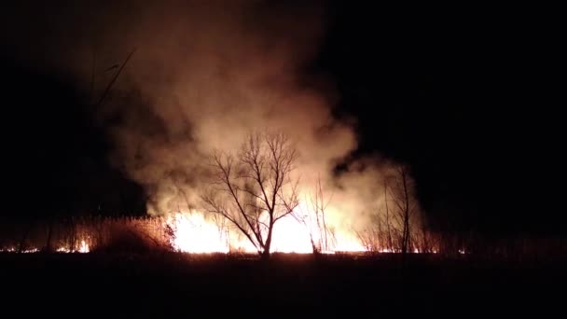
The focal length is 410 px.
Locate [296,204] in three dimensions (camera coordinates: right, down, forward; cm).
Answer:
(39, 141, 1286)

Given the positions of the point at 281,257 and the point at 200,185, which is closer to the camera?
the point at 281,257

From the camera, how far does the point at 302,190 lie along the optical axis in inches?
577

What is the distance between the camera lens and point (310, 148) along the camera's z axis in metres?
15.3

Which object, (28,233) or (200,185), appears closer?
(28,233)

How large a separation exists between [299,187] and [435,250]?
533 cm

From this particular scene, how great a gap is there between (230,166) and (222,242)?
297cm

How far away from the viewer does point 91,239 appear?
42.9ft

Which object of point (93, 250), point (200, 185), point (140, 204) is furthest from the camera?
point (140, 204)

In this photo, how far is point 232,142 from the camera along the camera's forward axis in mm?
15422

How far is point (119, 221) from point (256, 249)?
15.9 ft

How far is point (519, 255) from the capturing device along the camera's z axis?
9812mm

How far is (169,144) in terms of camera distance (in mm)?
16781

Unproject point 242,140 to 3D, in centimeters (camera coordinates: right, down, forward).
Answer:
(-149, -70, 1514)

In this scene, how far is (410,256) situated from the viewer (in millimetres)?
9547

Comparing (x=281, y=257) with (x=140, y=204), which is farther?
(x=140, y=204)

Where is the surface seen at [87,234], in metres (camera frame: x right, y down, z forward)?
(-6.28, 2.40, 13.16)

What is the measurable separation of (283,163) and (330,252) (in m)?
3.35

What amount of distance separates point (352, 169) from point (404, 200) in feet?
9.14

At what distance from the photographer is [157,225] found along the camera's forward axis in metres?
13.4

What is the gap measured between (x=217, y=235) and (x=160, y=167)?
4.88m

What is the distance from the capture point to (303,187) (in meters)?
14.7

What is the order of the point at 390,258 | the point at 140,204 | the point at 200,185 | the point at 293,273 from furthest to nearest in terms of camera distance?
the point at 140,204 > the point at 200,185 > the point at 390,258 > the point at 293,273
